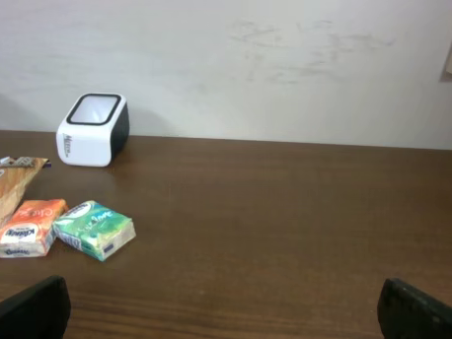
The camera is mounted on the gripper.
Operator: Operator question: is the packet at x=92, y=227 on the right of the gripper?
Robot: no
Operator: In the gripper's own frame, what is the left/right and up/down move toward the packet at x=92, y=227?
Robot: It's 5.6 inches left and 4.9 inches down in the gripper's frame.
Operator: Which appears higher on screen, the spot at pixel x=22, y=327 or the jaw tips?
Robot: The jaw tips are higher in the photo.
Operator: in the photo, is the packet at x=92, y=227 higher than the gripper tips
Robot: Yes.
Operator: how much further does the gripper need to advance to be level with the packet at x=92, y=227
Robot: Estimated 8.7 inches.
